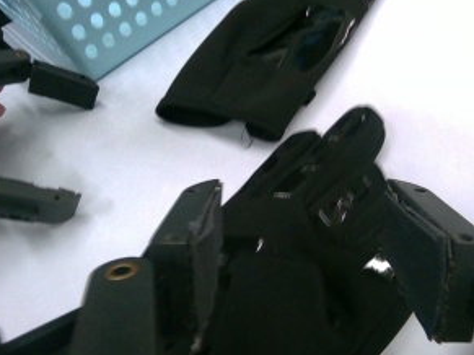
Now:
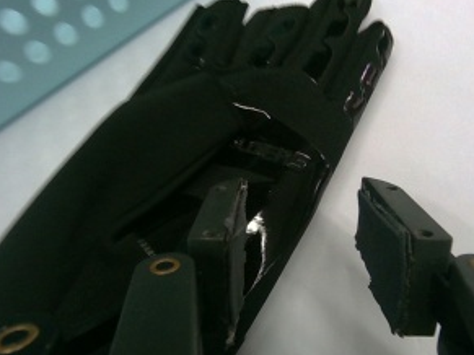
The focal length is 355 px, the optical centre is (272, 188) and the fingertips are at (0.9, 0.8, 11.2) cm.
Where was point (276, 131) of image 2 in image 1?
[327, 6]
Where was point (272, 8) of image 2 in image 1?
out of view
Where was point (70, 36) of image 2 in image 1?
[173, 1]
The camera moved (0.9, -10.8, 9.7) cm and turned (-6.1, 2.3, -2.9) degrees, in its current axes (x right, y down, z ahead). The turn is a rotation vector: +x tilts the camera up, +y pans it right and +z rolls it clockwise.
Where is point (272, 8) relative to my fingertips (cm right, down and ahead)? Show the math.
Match in image 1: out of view, so can't triangulate
Estimated depth: about 17.2 cm
Right of the camera = (x - centre x) * depth / focal length = (272 - 272) * 17.2 / 355 = 0.0 cm
Down from the camera = (y - centre y) * depth / focal length = (8 - 188) * 17.2 / 355 = -8.7 cm
Offset = (right, down, depth) - fingertips = (0.0, -8.7, 17.2) - (0.9, 0.8, 11.2) = (-0.9, -9.5, 6.0) cm
Between the fingers? no
